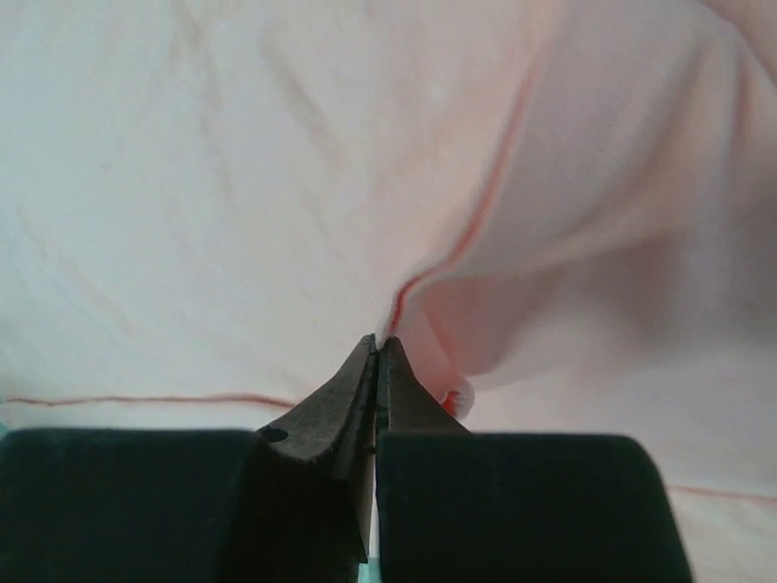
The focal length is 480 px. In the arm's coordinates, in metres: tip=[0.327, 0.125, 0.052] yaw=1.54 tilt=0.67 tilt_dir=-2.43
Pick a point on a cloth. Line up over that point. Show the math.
Cloth: at (527, 185)
Going straight down, the gripper lands at: (435, 300)
Gap right in the image ≈ 0.031 m
Gap up in the image ≈ 0.047 m
Image right, in the arm's axes = (cos(yaw), sin(yaw)) = (cos(1.54), sin(1.54)) = (0.031, 1.000)
Image up, in the arm's axes = (-sin(yaw), cos(yaw)) = (-1.000, 0.031)
Move = gap right × image right + gap up × image up = 0.031 × (0.031, 1.000) + 0.047 × (-1.000, 0.031) = (-0.046, 0.032) m
New position = tip + move = (0.327, 0.125) + (-0.046, 0.032) = (0.281, 0.157) m
Distance to move = √((-0.046)² + 0.032²) = 0.056 m
Already lined up (within 0.02 m)? 0.056 ≥ 0.02, so no
